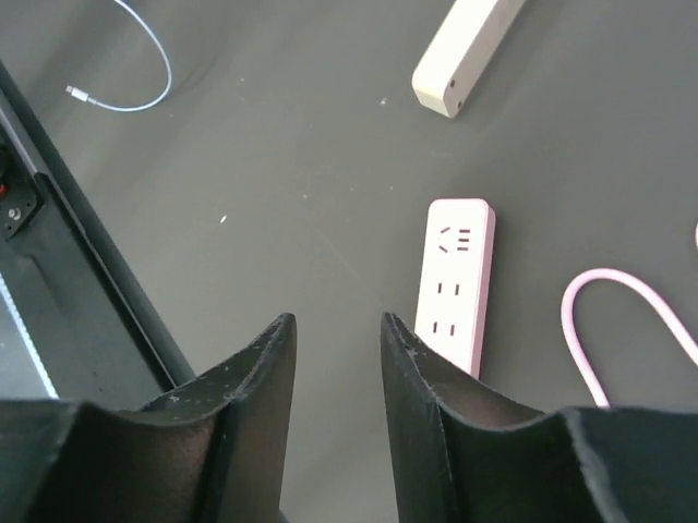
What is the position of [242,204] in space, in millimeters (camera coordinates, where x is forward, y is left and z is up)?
(411, 102, 58)

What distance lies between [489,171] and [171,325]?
0.33 metres

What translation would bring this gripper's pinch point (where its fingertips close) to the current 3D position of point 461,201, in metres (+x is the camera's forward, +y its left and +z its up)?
(0.155, -0.084, 0.066)

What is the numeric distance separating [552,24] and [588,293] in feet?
0.68

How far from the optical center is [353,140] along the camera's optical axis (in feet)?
1.23

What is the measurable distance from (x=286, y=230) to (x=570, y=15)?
28.4cm

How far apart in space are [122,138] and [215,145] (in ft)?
0.44

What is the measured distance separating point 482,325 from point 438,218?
82 millimetres

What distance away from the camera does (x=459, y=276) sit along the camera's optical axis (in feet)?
0.98

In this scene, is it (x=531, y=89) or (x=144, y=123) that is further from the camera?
(x=144, y=123)

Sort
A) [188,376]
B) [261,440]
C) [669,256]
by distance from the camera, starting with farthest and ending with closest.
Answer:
[188,376]
[669,256]
[261,440]

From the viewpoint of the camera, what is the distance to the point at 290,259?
0.38 m

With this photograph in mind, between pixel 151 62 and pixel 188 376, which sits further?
pixel 151 62

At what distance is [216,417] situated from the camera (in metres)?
0.07

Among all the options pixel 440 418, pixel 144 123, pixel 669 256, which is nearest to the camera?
pixel 440 418

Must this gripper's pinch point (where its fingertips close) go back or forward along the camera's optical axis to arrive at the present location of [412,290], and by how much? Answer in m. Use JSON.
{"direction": "forward", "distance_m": 0.191}

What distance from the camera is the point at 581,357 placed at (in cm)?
28.8

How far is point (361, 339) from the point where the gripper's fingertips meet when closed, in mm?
206

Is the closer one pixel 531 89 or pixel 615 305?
pixel 615 305

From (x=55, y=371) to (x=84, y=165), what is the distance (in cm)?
23.8

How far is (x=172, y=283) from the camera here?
16.92 inches

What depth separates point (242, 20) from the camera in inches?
17.23

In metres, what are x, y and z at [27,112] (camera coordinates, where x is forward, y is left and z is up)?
(0.551, 0.419, 0.199)

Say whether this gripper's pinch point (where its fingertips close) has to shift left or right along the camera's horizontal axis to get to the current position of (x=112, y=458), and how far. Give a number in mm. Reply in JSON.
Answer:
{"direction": "left", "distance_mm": 18}

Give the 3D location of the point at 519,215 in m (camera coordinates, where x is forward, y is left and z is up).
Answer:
(0.318, -0.127, 0.037)

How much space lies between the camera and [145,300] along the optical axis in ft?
1.46

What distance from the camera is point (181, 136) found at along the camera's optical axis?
1.474 ft
